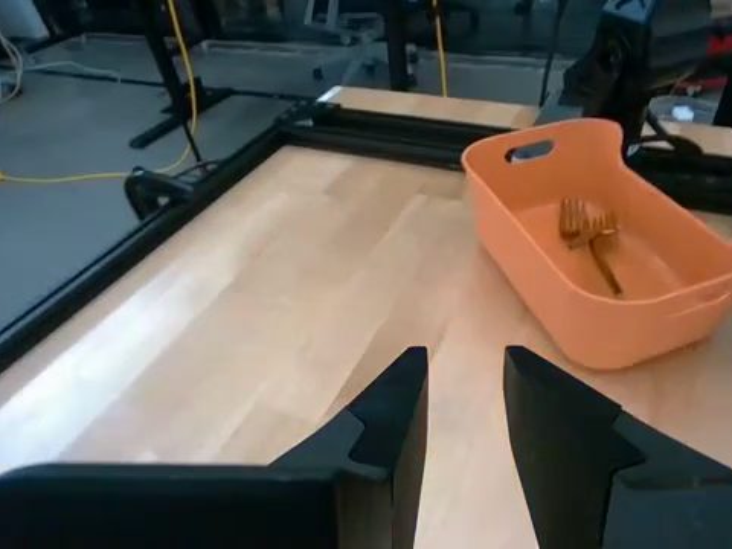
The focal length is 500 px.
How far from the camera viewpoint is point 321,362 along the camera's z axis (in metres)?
0.348

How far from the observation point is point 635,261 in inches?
14.69

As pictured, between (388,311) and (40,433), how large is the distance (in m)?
0.240

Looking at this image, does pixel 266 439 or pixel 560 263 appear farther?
pixel 560 263

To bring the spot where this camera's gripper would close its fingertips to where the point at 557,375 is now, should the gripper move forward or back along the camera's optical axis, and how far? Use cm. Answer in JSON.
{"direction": "back", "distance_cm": 2.3}

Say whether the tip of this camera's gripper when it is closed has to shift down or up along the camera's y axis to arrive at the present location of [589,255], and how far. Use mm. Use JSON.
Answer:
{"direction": "up", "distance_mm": 36}

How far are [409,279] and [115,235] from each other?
200.3cm

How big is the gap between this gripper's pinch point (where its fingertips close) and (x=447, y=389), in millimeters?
216

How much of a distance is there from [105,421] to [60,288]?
0.469 feet

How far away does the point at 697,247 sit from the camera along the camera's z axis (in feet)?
1.067

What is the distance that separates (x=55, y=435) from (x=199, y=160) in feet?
7.391

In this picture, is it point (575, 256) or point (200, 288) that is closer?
point (575, 256)

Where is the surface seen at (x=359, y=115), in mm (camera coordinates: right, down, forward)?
(-7, -192, 601)

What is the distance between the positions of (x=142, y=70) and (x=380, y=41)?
1787mm

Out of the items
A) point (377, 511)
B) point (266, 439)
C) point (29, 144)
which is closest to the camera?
point (377, 511)

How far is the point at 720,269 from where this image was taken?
307 millimetres

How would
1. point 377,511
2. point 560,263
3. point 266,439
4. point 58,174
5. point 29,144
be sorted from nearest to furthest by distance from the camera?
point 377,511 → point 266,439 → point 560,263 → point 58,174 → point 29,144

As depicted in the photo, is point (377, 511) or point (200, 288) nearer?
point (377, 511)

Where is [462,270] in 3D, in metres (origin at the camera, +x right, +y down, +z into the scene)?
(0.080, -0.003, 0.399)

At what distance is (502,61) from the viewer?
10.258 ft

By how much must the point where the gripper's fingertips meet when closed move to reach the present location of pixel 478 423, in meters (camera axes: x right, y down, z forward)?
(0.047, 0.070, 0.186)

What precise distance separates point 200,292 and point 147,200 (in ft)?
0.504

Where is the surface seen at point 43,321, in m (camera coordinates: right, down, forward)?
(-0.247, 0.036, 0.406)

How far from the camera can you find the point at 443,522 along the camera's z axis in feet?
0.833

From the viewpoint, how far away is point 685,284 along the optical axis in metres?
0.341

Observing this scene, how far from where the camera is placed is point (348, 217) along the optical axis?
0.477 metres

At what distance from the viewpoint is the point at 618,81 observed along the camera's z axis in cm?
37.8
